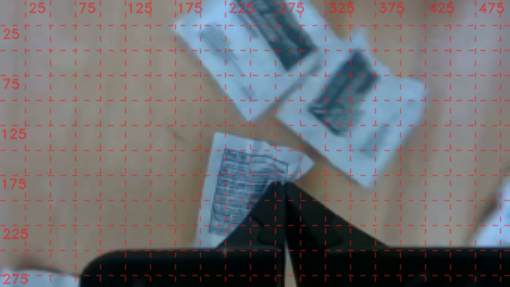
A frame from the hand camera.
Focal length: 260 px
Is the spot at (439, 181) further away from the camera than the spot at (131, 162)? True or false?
True.
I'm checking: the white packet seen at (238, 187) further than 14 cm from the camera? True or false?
False.
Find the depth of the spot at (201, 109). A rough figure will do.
11 cm.
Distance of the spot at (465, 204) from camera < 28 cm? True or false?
True.
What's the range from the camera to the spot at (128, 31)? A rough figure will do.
10 cm.
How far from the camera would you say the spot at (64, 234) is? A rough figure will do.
10 cm.
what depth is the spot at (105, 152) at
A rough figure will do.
10 cm.
